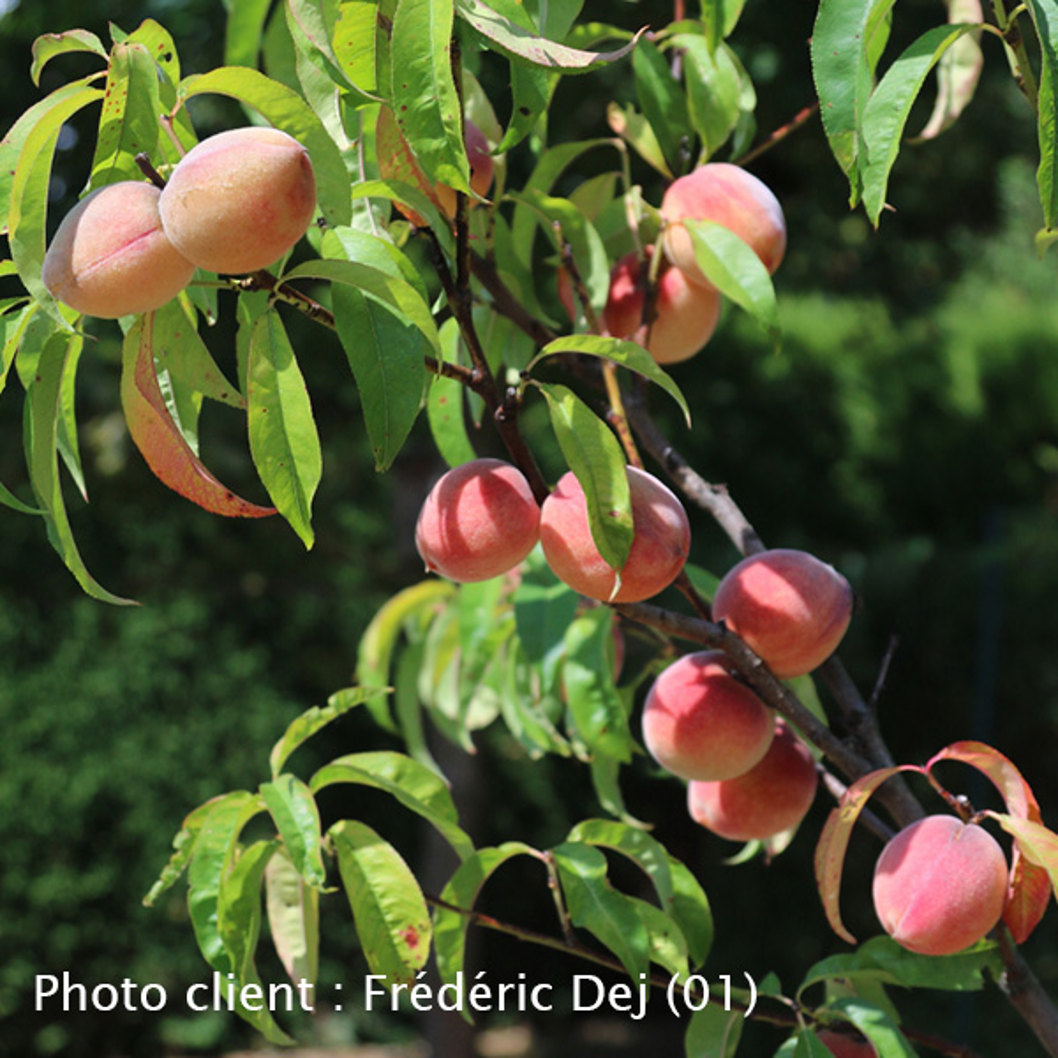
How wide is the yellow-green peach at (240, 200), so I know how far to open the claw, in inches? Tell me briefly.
In reality, the yellow-green peach at (240, 200) is 2.5 inches wide.
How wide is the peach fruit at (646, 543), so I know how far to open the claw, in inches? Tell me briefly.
In reality, the peach fruit at (646, 543) is 2.4 inches wide.
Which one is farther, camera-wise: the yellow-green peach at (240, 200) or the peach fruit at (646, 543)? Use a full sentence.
Ranking the yellow-green peach at (240, 200) and the peach fruit at (646, 543) by depth, the farther comes out as the peach fruit.
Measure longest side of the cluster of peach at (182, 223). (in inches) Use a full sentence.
Measured along its longest side, the cluster of peach at (182, 223) is about 4.4 inches.
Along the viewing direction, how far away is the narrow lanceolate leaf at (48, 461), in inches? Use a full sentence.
The camera is separated from the narrow lanceolate leaf at (48, 461) by 30.3 inches.
